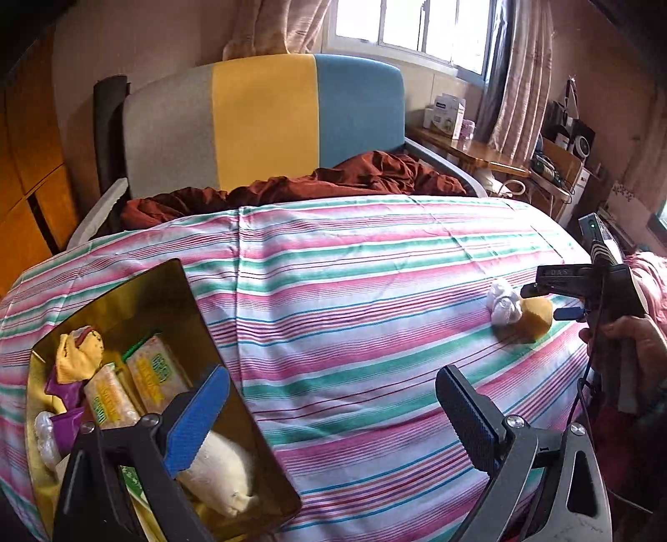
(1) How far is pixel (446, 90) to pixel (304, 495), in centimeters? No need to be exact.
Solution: 175 cm
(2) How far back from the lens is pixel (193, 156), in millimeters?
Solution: 723 mm
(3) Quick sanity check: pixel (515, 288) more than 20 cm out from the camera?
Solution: yes
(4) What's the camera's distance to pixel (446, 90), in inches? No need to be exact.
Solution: 41 in
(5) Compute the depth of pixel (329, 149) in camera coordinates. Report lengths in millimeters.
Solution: 861 mm
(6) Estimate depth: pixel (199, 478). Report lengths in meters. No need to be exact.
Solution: 0.12 m
